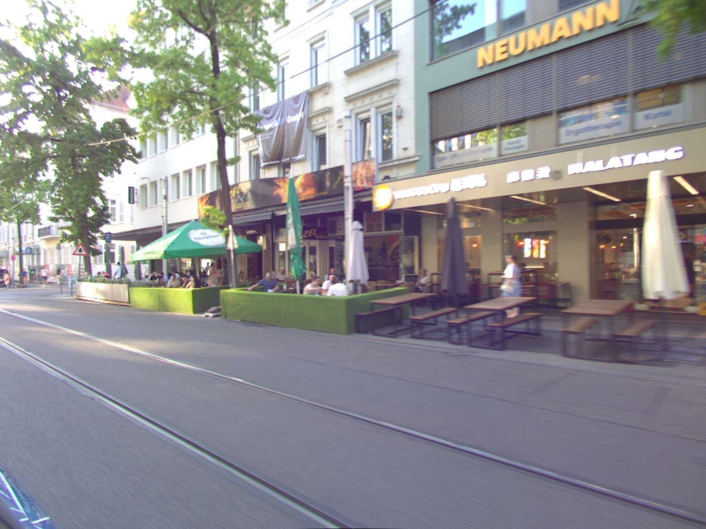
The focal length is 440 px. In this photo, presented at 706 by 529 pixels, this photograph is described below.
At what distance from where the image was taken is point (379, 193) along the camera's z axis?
13.0 meters

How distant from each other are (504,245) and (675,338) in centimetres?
565

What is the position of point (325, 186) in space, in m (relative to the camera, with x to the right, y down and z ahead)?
(-0.94, -2.57, 14.91)

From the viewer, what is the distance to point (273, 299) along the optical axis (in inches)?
463

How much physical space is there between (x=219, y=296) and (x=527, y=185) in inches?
424

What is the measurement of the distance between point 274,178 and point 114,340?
29.6 feet

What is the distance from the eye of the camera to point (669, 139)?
8.20m

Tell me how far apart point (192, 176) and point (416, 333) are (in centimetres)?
2039

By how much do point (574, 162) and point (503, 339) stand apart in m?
4.02

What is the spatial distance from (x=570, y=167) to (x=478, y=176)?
6.95ft

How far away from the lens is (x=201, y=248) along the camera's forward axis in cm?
1649

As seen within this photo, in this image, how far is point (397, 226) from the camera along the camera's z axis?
1551 cm

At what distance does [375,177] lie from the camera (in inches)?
530

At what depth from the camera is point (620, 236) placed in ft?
38.4

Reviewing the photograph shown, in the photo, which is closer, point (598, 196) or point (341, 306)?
point (341, 306)

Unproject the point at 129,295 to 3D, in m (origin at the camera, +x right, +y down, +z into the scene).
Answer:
(-9.38, 1.27, 18.52)

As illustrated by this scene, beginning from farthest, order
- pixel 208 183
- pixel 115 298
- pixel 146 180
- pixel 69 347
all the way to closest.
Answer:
pixel 146 180 > pixel 208 183 > pixel 115 298 > pixel 69 347

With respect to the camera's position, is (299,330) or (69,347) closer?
(69,347)

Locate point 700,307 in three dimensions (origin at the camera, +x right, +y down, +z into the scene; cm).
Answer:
(818, 99, 1033)

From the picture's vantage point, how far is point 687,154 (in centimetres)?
798

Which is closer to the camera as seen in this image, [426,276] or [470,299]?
[470,299]

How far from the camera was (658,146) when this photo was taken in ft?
27.2

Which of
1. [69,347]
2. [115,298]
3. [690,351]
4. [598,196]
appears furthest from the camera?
[115,298]
